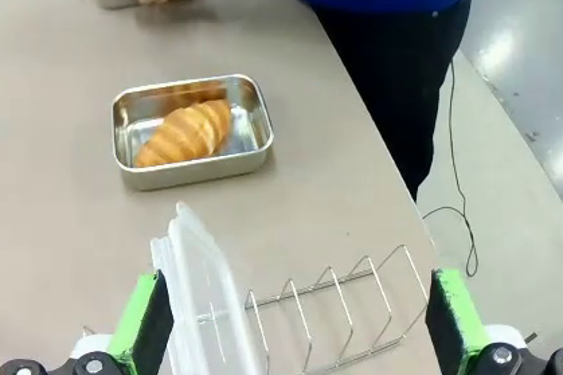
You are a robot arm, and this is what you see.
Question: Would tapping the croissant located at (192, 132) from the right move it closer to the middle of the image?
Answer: No

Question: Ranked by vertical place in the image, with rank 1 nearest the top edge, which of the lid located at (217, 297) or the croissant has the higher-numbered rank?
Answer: The lid

